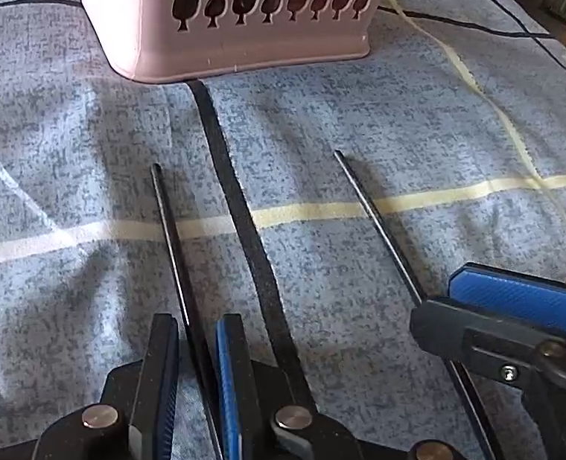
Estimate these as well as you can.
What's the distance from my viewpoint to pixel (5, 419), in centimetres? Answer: 9.6 cm
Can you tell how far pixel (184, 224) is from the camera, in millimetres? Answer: 147 mm
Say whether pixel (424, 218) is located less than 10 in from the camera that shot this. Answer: yes
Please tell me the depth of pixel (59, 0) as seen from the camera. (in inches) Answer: 8.0 in
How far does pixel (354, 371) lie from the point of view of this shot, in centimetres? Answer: 13.6 cm
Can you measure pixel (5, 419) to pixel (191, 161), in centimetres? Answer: 10.8 cm
